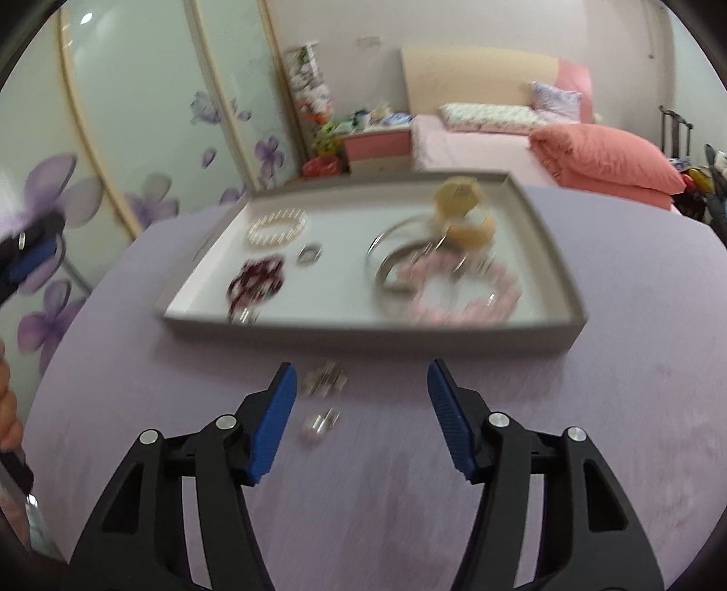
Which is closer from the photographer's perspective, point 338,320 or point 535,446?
point 535,446

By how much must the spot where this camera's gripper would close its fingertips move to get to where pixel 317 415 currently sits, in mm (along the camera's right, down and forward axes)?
(-28, 35, 25)

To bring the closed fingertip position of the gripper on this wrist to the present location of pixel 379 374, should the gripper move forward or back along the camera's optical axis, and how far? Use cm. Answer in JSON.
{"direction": "forward", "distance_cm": 3.8}

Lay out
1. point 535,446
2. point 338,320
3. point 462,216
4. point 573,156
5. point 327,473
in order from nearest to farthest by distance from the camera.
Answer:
point 535,446, point 327,473, point 338,320, point 462,216, point 573,156

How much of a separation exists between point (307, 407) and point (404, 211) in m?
0.217

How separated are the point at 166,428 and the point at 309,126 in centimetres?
215.1

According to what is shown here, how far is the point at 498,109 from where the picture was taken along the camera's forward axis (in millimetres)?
1380

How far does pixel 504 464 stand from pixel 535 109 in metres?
2.228

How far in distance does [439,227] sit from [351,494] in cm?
23.2

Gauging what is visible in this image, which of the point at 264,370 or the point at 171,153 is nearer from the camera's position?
the point at 264,370

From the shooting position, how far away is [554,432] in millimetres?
117

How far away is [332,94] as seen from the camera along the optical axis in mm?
1708

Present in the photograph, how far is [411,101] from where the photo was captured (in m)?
1.625

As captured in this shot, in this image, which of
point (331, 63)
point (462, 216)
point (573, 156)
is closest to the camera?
point (462, 216)

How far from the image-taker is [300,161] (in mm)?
2029

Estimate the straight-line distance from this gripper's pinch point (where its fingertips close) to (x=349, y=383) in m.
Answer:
0.042

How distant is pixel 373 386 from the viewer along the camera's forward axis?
16.3 cm

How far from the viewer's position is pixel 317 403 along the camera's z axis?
0.161m

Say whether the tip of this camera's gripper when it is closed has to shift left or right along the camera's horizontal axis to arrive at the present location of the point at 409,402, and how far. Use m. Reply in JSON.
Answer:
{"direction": "right", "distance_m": 0.026}

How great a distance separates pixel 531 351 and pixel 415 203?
20.4cm

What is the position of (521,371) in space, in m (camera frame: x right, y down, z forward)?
(0.098, 0.047, 0.148)

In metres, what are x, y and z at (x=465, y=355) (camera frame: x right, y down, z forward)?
(0.062, 0.036, 0.159)

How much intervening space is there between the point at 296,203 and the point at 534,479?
1.153 ft

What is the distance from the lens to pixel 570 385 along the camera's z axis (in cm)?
13.2

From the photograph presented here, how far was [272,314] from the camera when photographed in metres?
0.217

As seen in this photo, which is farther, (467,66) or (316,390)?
(467,66)

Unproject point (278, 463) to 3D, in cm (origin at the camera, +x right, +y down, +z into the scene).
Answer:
(-4.9, 9.7, 13.6)
